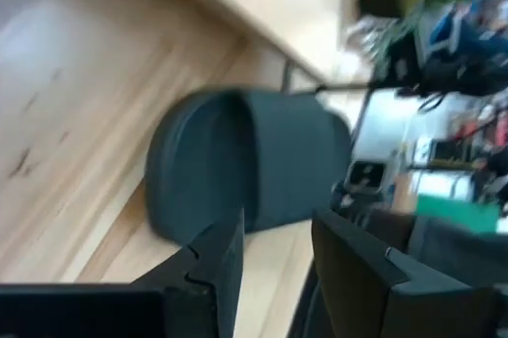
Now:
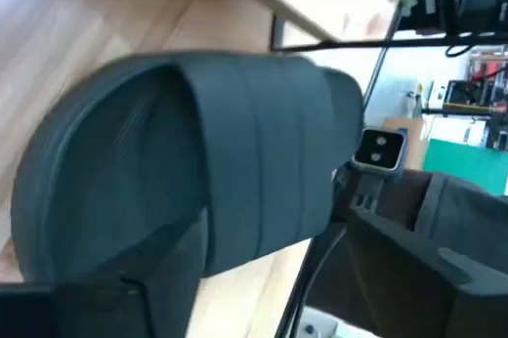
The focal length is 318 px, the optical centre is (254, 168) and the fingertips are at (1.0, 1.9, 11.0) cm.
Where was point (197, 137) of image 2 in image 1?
[251, 144]
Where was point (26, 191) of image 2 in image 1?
[156, 168]
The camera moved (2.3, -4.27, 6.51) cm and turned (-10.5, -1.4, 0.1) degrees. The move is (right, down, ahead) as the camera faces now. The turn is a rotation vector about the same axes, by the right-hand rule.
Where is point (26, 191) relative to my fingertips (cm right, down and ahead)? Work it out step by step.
Same point in image 1: (156, 168)
Lens distortion: small
Corrected for the turn = (156, 168) rotated by (10.5, 1.4, -0.1) degrees = (163, 109)
Parallax in x = 163 - 26 = 137 px
Pixels from centre = 163 - 254 = -91 px
Depth = (focal length × move right - pixels from centre × move ahead) / parallax = (318 × 2.3 - (-91) × 6.51) / 137 = (731.4 - (-592.41)) / 137 = 1323.81 / 137 = 9.7 cm
Right of the camera = (x - centre x) × depth / focal length = (26 - 254) × 9.7 / 318 = -7.0 cm
Down from the camera = (y - centre y) × depth / focal length = (191 - 168) × 9.7 / 318 = 0.7 cm
From the fingertips = (right, down, depth) - fingertips = (-7.0, 0.7, 9.7) - (1.0, 1.9, 11.0) = (-8.0, -1.2, -1.3) cm
Would closing now pinch that exact spot? no
